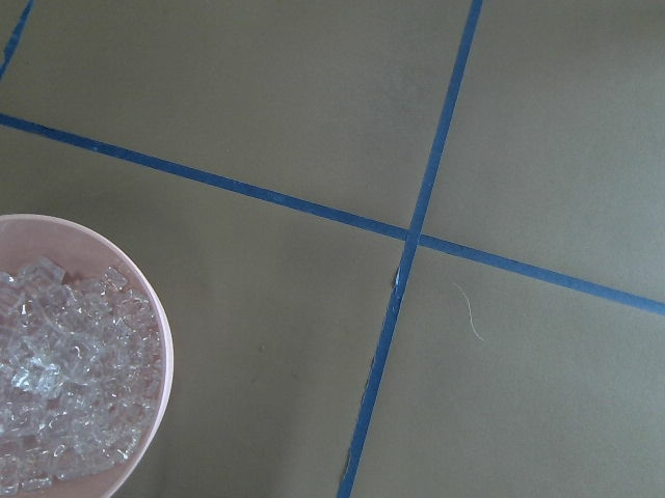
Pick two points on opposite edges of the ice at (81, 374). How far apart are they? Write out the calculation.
True size ≈ 13.9 cm
Edges: (81, 280), (81, 476)
Apparent size = 476 - 280 = 196 px
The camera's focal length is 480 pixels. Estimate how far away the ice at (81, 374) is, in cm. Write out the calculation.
Depth = focal length · true size / apparent size = 480 · 13.9 / 196 = 34.0 cm
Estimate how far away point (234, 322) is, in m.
0.40
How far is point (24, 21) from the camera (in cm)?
44.5
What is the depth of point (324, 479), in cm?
37.4
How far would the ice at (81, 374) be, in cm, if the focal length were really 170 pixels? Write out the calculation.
Depth = focal length · true size / apparent size = 170 · 13.9 / 196 = 12.1 cm
